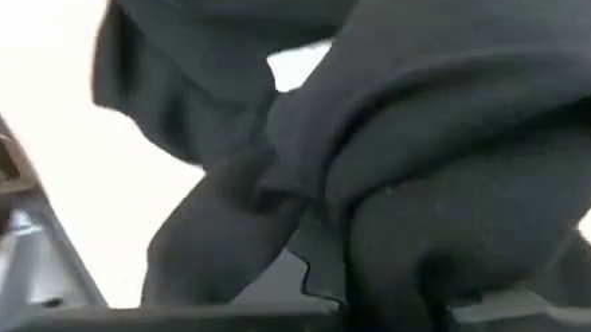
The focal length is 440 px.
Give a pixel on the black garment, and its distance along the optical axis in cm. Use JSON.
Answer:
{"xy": [456, 219], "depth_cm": 7.7}

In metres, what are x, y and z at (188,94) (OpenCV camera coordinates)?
(-0.065, -0.044, 0.270)

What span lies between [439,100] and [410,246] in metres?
0.031

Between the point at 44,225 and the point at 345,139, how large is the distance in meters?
0.312

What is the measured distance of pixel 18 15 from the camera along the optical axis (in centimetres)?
32.7

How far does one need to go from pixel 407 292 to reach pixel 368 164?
0.089 feet

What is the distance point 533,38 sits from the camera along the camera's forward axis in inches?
3.45

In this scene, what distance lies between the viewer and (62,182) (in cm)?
32.7

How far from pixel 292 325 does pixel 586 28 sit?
0.097 m

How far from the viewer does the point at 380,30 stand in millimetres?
98

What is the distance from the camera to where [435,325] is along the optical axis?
0.064 m

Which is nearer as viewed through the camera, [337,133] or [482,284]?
[482,284]

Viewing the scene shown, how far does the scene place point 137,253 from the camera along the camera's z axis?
1.033ft

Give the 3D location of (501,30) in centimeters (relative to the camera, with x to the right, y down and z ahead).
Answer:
(4.4, -2.9, 8.8)

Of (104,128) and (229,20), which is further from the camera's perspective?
(104,128)

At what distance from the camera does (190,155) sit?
285mm

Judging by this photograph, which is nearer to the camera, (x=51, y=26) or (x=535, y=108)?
(x=535, y=108)

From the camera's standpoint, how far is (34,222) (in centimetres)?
33.6
